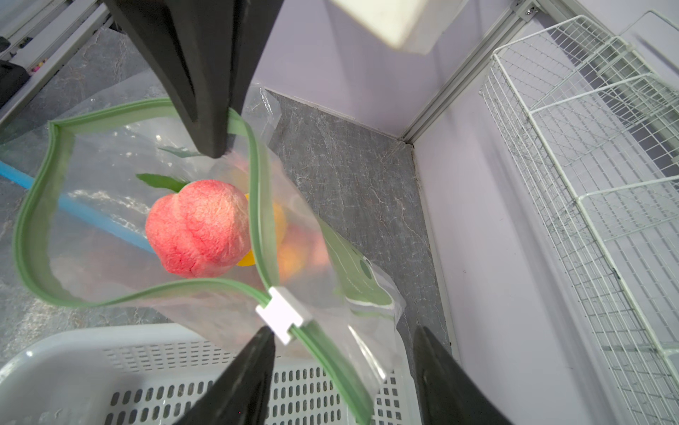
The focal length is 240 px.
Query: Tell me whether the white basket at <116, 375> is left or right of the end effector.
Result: left
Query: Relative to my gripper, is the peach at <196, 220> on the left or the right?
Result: left
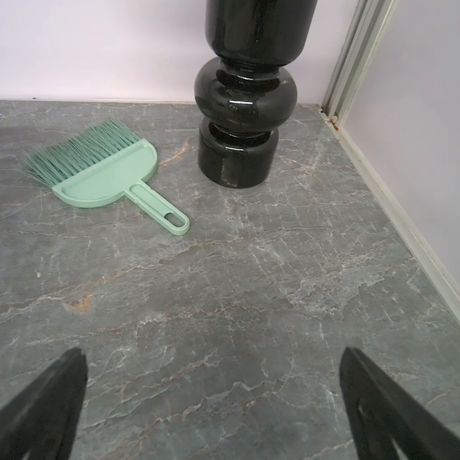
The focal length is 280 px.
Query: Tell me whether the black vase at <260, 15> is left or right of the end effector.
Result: right
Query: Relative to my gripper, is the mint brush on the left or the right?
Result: left
